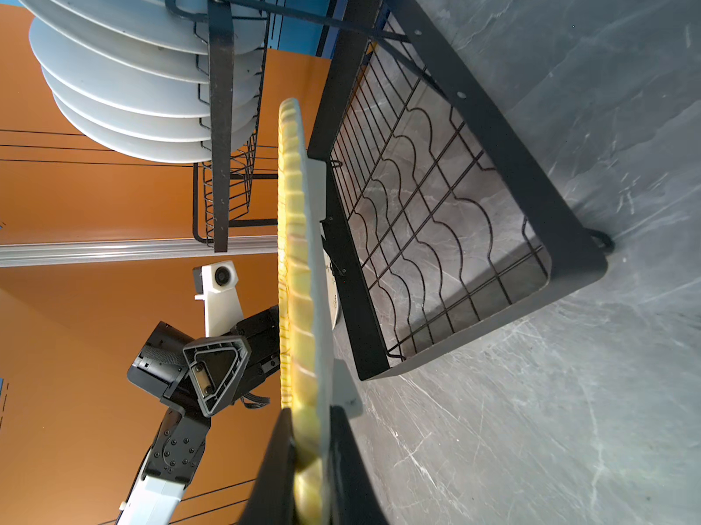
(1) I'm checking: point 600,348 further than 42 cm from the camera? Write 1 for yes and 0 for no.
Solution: 0
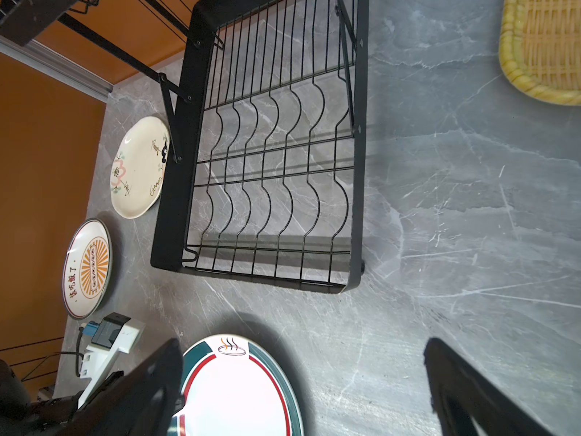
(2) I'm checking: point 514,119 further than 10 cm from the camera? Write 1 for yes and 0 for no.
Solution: 1
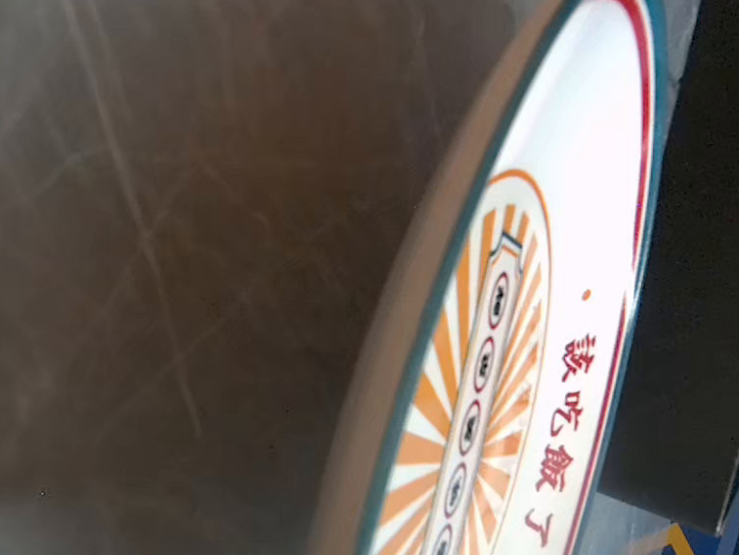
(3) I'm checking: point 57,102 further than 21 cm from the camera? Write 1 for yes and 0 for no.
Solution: 0
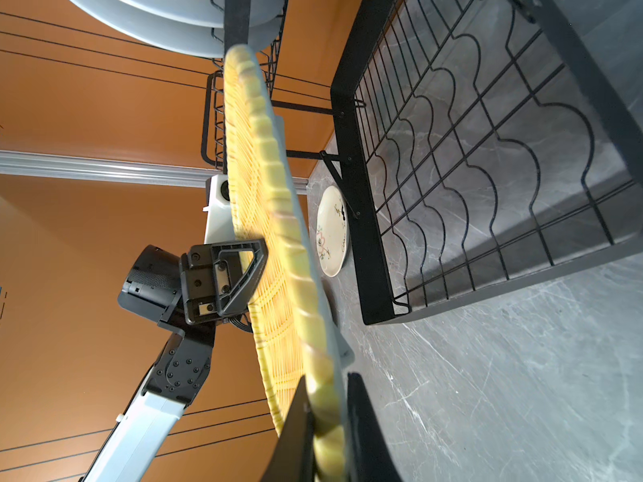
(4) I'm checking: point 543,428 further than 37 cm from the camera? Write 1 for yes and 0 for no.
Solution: 0
